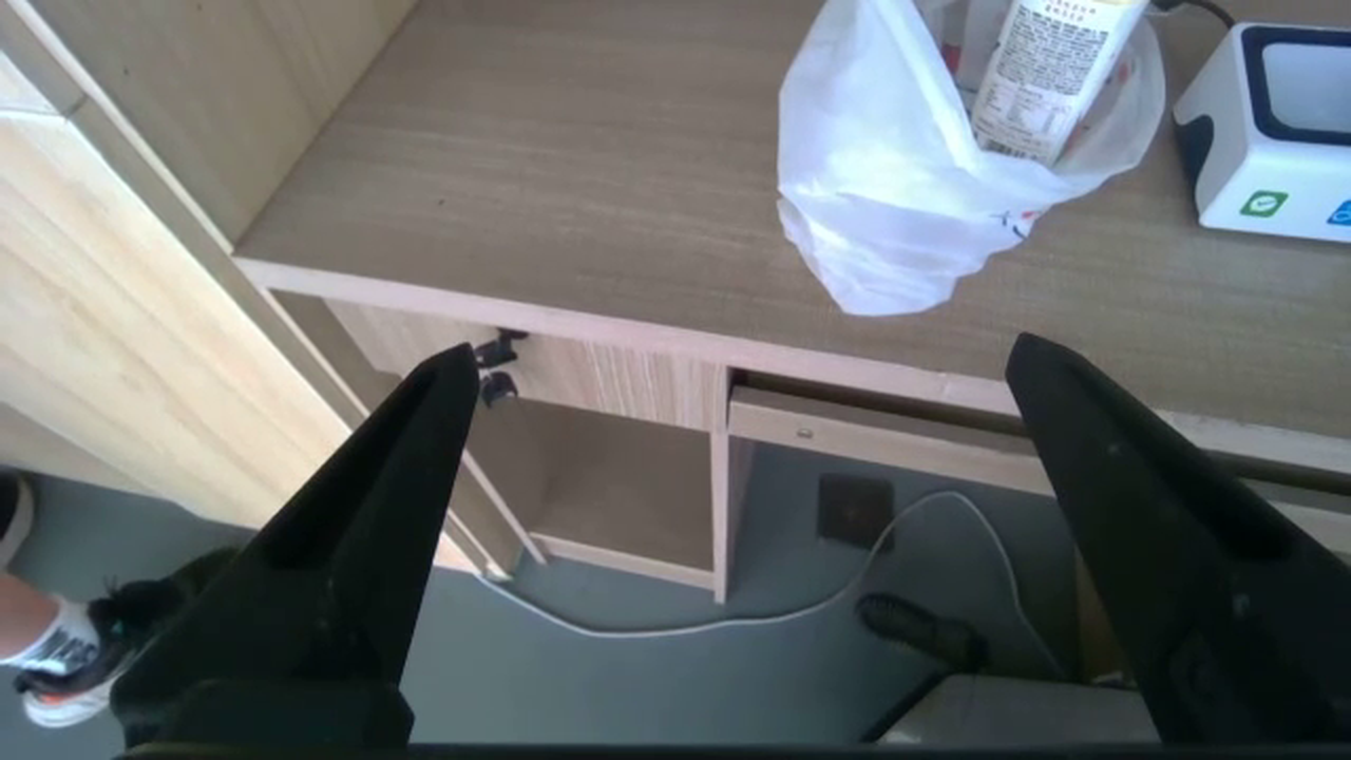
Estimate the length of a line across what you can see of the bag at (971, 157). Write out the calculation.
Actual span: about 17.5 cm
Opposite edges: (779, 157), (1140, 157)
Span in the image = 1140 - 779 = 361 px
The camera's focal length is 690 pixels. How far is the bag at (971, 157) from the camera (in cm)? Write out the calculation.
Depth = focal length * actual span / span in the image = 690 * 17.5 / 361 = 33.4 cm
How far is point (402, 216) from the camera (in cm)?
43.3
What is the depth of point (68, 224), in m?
0.402
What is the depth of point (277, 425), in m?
0.615
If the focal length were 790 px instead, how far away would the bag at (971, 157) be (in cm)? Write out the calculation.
Depth = focal length * actual span / span in the image = 790 * 17.5 / 361 = 38.3 cm
